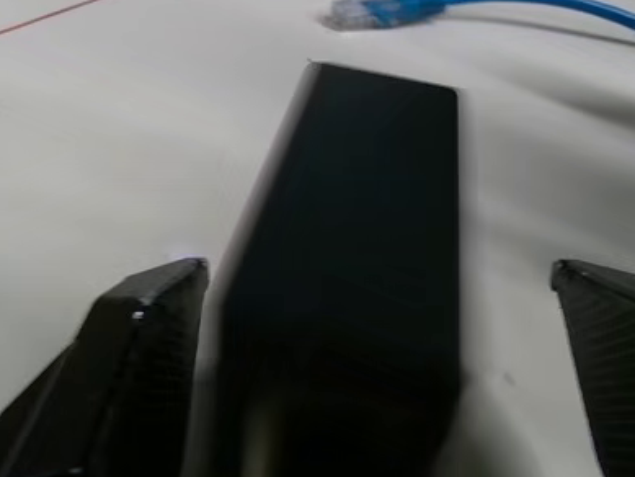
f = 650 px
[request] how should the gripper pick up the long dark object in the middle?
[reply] line the fingers up with its two long sides and close them gently.
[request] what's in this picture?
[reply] a blurry close-up of a long black block-like object on a white surface, with dark gripper fingers on either side and a blue cable with a clear plug at the top.
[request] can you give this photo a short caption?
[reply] dark block between gripper fingers
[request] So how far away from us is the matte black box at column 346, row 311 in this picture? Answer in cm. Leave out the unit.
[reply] 8.1
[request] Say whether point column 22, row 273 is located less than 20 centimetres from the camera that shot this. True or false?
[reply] true
